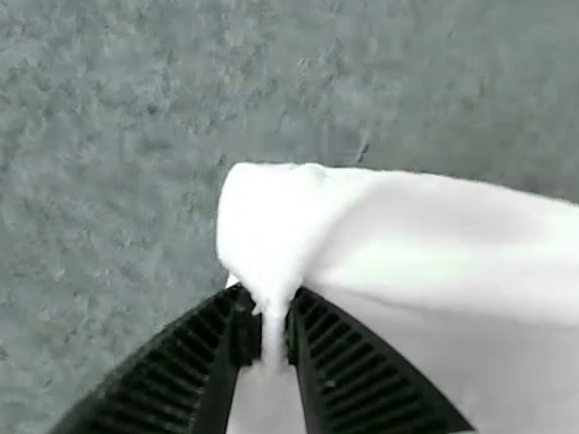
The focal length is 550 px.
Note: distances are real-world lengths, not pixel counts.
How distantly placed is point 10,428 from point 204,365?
0.11 metres

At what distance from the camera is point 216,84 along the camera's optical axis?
7.94 inches

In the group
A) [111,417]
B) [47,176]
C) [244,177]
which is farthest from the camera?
[47,176]

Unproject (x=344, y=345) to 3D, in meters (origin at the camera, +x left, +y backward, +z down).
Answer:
(-0.011, -0.107, 0.025)

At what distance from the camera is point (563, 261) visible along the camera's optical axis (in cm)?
16.1

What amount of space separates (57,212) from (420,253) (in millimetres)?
119

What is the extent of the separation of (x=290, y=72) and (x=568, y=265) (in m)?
0.12

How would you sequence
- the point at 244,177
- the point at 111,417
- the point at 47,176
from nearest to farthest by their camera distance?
the point at 111,417, the point at 244,177, the point at 47,176

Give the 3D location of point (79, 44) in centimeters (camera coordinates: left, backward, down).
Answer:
(7.5, -19.6, -6.2)

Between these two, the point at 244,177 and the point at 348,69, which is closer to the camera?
the point at 244,177

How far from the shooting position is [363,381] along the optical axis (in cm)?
9.5

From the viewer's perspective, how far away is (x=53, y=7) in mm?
197

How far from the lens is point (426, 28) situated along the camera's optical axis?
8.67 inches

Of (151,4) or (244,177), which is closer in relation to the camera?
(244,177)

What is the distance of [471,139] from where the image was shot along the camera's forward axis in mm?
212

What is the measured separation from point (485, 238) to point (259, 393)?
0.08 meters

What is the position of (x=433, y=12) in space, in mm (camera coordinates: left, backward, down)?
(-59, -222, -83)

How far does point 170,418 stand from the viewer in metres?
0.09

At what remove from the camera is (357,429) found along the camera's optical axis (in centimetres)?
8.5

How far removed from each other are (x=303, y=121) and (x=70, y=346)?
0.11 m

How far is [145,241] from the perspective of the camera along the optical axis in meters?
0.19

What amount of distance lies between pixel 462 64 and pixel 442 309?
109 millimetres
